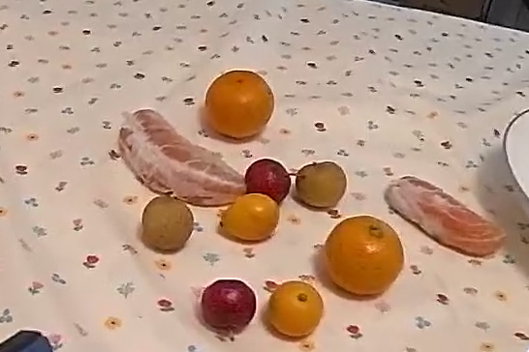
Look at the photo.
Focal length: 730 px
Q: Width across the orange located at (362, 251), please. Reply in plain English.
A: I'd say 3.9 cm.
Q: Distance, the orange located at (362, 251) to the red fruit located at (229, 304)? Reply in plain English.
A: Roughly 7.2 cm.
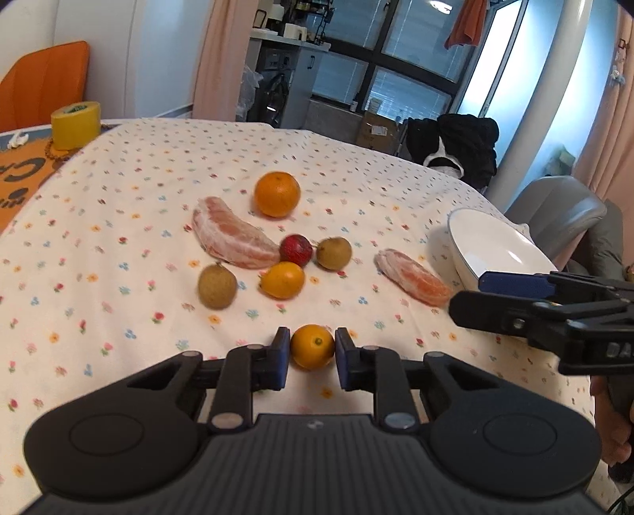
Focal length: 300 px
Q: Distance, the yellow tape roll located at (84, 129) to the small orange located at (276, 195)? Reply in plain English.
A: Roughly 30.8 cm.
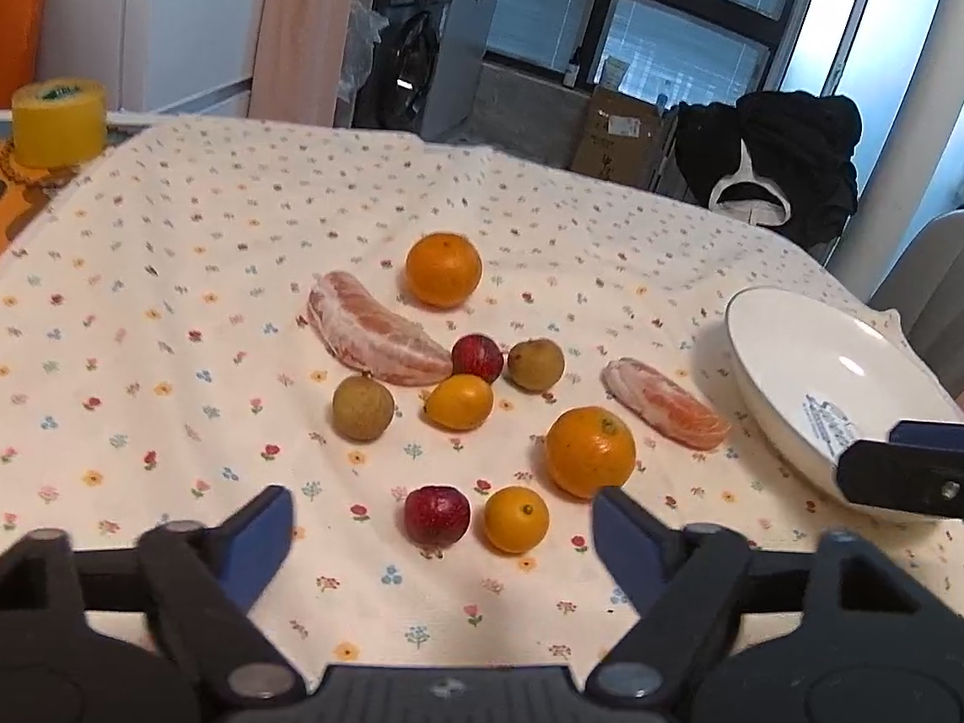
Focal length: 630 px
Q: Distance, the orange located at (589, 445) to the red fruit located at (435, 509)? Reply in plain English.
A: Roughly 7.2 cm.
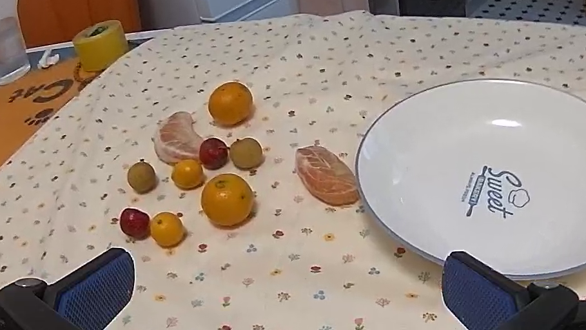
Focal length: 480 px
Q: Distance, the floral-print cloth located at (302, 296) to the orange located at (227, 200)? Reply in plain English.
A: Roughly 9.5 cm.
